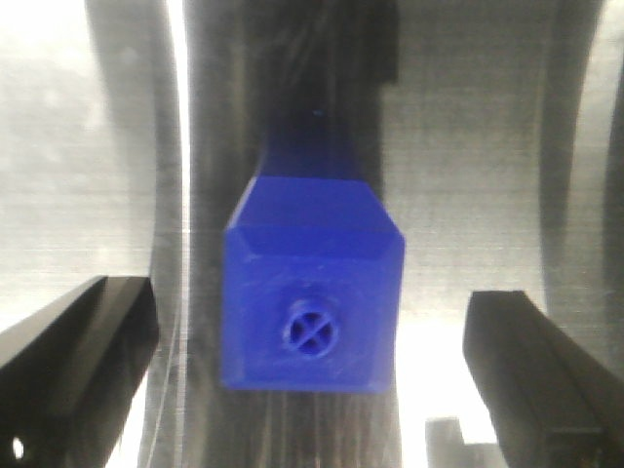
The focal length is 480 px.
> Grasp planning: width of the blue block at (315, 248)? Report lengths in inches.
Maybe 1.7in.
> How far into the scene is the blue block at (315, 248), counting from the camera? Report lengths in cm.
Roughly 11.4cm from the viewpoint.
